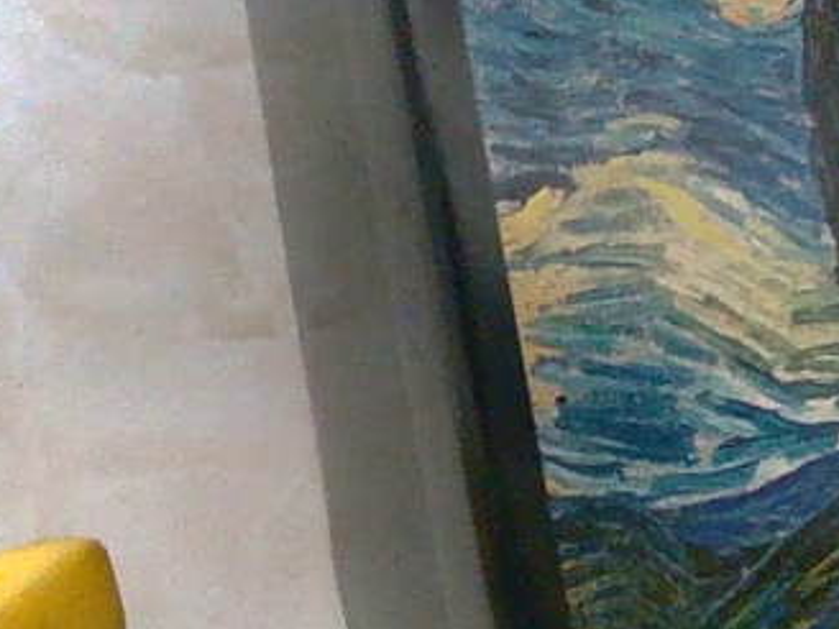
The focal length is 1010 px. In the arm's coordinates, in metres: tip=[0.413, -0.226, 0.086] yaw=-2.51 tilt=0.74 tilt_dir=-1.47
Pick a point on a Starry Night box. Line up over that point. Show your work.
Starry Night box: at (814, 31)
Spot straight below the gripper: (546, 598)
Gap right in the image ≈ 0.021 m
Gap up in the image ≈ 0.054 m
Image right, in the arm's axes = (cos(yaw), sin(yaw)) = (cos(-2.51), sin(-2.51)) = (-0.807, -0.590)
Image up, in the arm's axes = (-sin(yaw), cos(yaw)) = (0.590, -0.807)
Move = gap right × image right + gap up × image up = 0.021 × (-0.807, -0.590) + 0.054 × (0.590, -0.807) = (0.015, -0.056) m
Target = tip + move = (0.413, -0.226) + (0.015, -0.056) = (0.428, -0.282) m
Distance to move = √(0.015² + (-0.056)²) = 0.058 m
Lined up already (within 0.02 m)? 0.058 ≥ 0.02, so no
